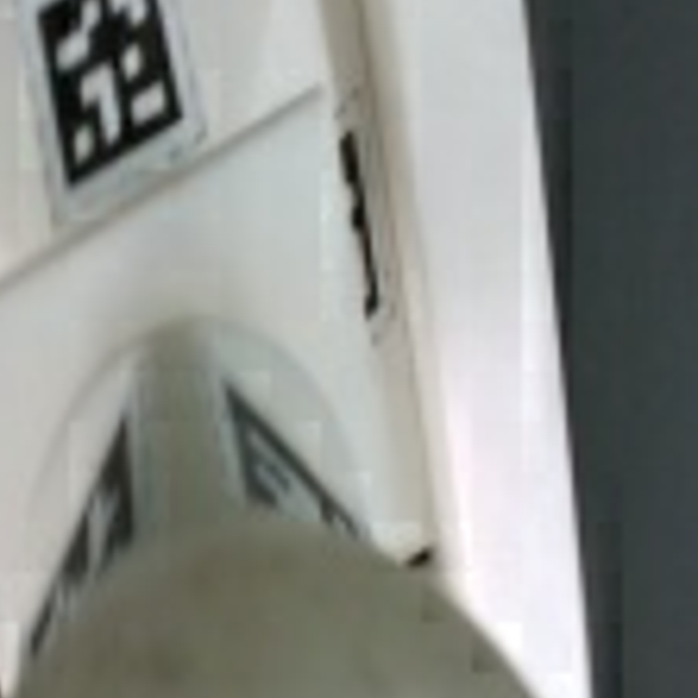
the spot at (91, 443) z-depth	11.2 cm.
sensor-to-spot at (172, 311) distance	12.3 cm.
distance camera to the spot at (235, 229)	12.3 cm.
